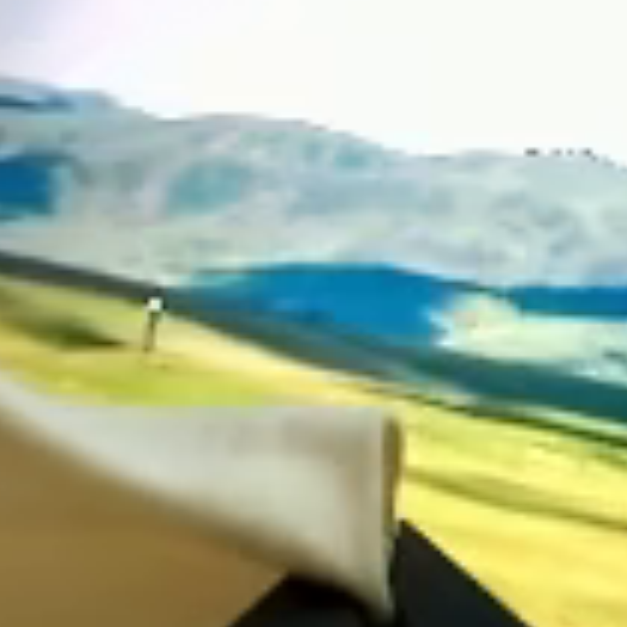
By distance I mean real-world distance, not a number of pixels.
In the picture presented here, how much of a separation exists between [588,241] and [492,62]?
2.66 inches

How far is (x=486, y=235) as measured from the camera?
43.8 cm

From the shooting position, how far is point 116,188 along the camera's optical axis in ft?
1.540

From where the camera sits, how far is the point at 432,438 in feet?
1.387

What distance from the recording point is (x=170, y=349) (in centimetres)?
45.1

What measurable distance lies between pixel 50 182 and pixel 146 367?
0.249 feet

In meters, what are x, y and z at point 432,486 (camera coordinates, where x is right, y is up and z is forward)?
(0.037, -0.053, 0.418)

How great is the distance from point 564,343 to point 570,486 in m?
0.045

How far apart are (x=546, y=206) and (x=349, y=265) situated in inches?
2.58

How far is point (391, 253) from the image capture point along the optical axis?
17.45 inches

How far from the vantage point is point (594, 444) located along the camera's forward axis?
16.22 inches

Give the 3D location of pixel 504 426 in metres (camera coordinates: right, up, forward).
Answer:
(0.059, -0.035, 0.420)

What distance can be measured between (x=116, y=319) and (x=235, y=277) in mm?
43

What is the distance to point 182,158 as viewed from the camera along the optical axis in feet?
1.530

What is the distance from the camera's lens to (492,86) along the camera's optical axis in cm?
44.7

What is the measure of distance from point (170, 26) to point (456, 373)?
6.18 inches

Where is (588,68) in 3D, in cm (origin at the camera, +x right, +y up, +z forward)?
(8.8, 7.8, 44.0)

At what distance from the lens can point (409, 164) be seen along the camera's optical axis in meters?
0.448
